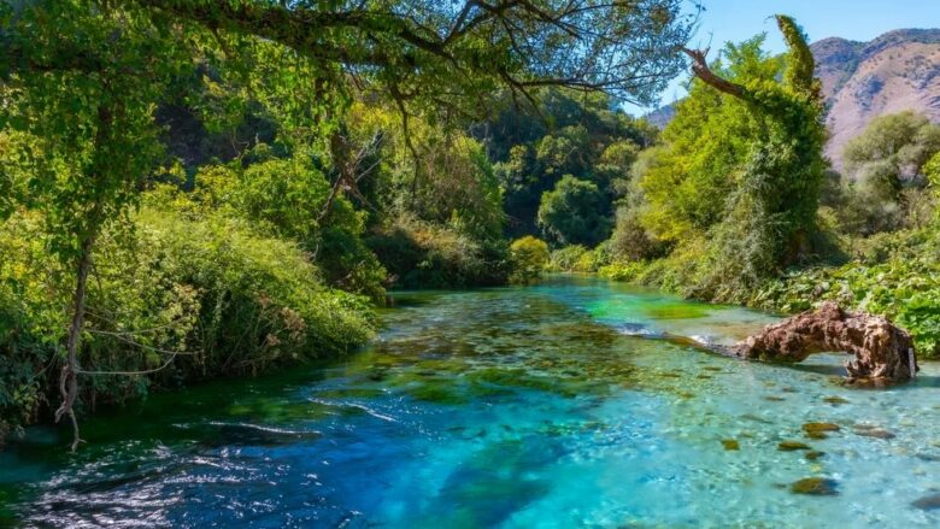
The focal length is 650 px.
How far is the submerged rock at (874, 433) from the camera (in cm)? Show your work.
Opposite edges: (854, 429), (895, 435)
Actual span: about 39.0 cm
Apparent span = sqrt((895 - 854)^2 + (435 - 429)^2) = 41 px
Depth = focal length * actual span / apparent span = 650 * 39.0 / 41 = 618.3 cm
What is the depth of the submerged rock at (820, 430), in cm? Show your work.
Opposite edges: (802, 429), (839, 429)
Actual span: about 37.2 cm
Apparent span = 839 - 802 = 37 px
Depth = focal length * actual span / apparent span = 650 * 37.2 / 37 = 653.5 cm
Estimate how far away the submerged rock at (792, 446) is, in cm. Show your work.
Opposite edges: (777, 447), (810, 447)
Actual span: about 29.8 cm
Apparent span = 810 - 777 = 33 px
Depth = focal length * actual span / apparent span = 650 * 29.8 / 33 = 587.0 cm
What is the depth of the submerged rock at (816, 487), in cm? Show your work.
Opposite edges: (790, 486), (837, 486)
Actual span: about 36.1 cm
Apparent span = 837 - 790 = 47 px
Depth = focal length * actual span / apparent span = 650 * 36.1 / 47 = 499.3 cm
